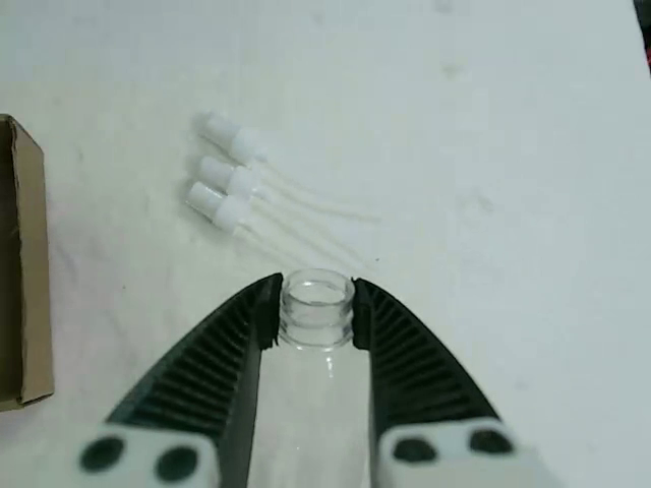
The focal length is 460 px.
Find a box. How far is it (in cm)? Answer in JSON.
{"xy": [30, 273], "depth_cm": 25.6}
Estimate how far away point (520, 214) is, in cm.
37.9
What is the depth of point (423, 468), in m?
0.074
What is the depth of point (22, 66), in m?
0.315
